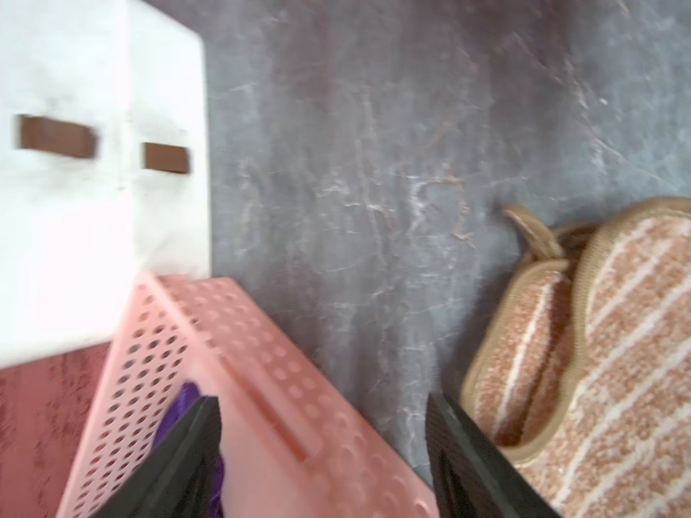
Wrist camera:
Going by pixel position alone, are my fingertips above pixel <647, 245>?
no
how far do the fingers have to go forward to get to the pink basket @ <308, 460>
~3.0 cm
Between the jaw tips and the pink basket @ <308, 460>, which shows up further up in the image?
the jaw tips
